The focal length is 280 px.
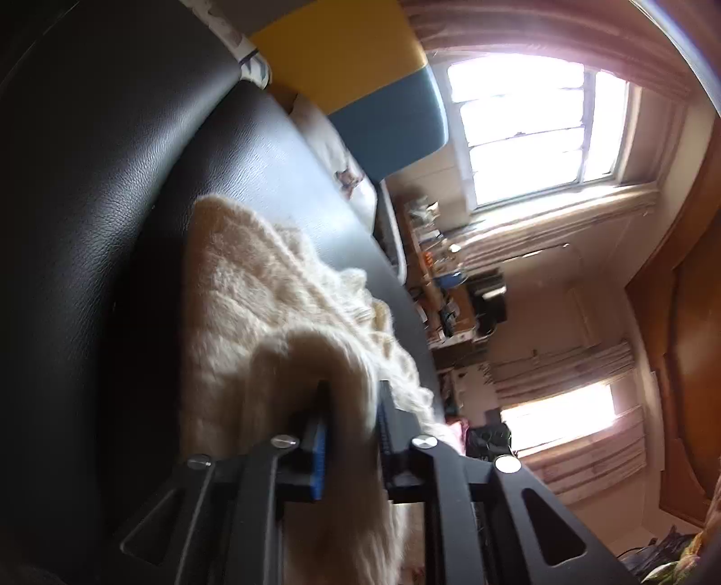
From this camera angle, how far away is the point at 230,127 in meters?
0.183

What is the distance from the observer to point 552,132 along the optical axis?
109.2 centimetres

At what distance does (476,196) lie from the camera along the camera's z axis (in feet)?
5.416

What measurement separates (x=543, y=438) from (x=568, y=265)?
1935 mm

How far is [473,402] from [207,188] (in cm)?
316.1

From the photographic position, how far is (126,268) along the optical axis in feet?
0.309

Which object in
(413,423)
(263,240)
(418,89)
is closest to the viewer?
(413,423)

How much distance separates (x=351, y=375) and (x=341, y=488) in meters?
0.044

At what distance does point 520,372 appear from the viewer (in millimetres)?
2713

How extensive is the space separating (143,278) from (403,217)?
145.8cm

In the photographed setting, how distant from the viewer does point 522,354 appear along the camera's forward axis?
9.014 ft

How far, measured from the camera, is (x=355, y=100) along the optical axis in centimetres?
69.8

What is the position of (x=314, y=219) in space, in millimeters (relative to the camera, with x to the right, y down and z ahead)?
(-45, -103, 293)

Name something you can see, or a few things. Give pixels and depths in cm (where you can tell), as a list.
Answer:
- cluttered desk (450, 288): 225.9 cm
- bright window (532, 126)
- fluffy cream knit sweater (253, 288): 13.6 cm

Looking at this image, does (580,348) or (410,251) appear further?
(580,348)

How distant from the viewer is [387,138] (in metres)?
0.865

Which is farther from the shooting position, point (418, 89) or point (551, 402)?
point (551, 402)

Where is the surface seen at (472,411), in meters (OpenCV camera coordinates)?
(1.299, 1.093, 2.736)
